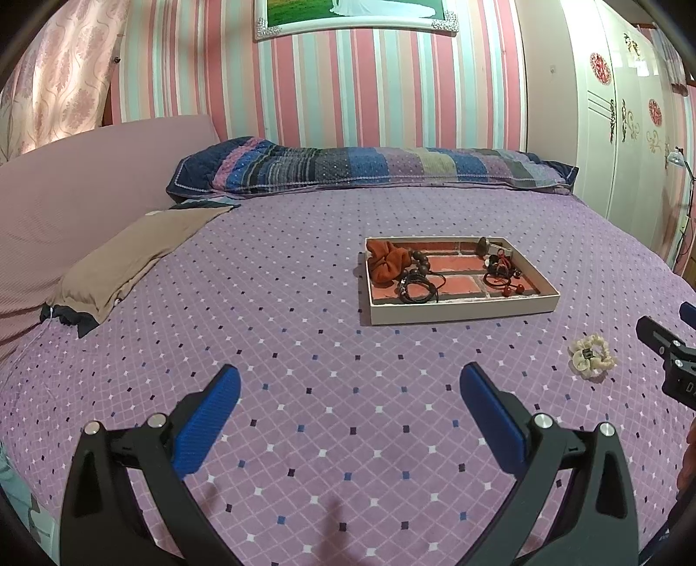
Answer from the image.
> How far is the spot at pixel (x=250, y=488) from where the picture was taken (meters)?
0.186 meters, roughly.
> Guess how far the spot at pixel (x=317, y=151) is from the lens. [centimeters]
About 145.4 centimeters from the camera.
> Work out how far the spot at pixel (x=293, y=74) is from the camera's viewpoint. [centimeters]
134.7 centimeters, roughly.
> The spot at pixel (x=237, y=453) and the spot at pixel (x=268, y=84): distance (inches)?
roughly 77.5 inches
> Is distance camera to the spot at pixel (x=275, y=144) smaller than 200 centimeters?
yes
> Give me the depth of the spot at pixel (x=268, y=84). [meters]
1.381 meters, roughly.
